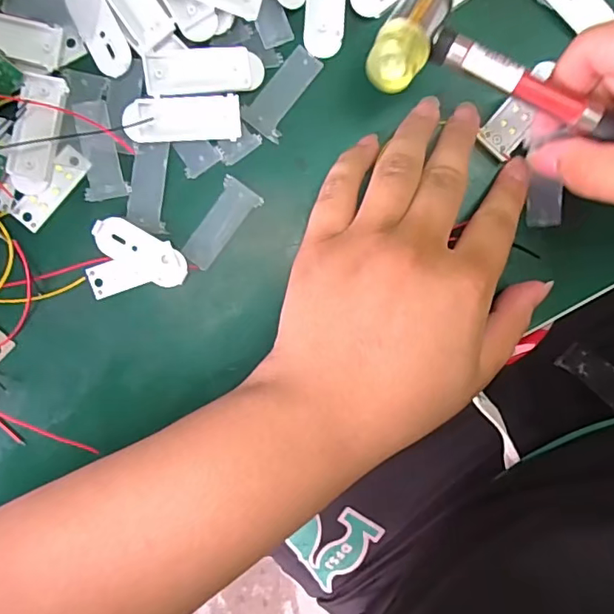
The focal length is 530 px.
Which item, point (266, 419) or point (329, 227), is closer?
point (266, 419)

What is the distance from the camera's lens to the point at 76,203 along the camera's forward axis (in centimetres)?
27.0

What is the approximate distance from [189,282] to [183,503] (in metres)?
0.111

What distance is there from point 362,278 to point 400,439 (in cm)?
7.2

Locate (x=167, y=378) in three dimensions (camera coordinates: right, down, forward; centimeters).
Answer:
(-7.2, 3.7, 27.3)

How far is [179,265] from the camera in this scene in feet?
0.888

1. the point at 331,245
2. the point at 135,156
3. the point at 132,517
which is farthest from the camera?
the point at 135,156

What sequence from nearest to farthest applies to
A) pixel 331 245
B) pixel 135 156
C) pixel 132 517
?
pixel 132 517 < pixel 331 245 < pixel 135 156

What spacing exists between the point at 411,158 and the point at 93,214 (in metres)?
0.160

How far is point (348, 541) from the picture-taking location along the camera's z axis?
0.429 meters

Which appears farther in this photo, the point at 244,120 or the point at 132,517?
the point at 244,120

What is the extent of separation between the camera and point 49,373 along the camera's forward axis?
0.274 m

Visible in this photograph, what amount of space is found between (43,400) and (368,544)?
0.917 feet

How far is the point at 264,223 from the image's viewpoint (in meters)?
0.277

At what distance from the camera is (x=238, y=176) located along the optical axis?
0.274 m

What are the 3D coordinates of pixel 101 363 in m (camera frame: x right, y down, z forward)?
(-0.105, 0.029, 0.273)

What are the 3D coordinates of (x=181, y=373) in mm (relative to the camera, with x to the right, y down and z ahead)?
(-65, 34, 274)

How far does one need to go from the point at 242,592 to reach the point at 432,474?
761 mm

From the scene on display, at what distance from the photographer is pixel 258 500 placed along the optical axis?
0.208 m

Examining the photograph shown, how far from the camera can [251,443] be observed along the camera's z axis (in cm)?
21.4

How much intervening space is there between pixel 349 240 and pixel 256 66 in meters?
0.107

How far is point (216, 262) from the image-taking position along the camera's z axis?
27.6 centimetres
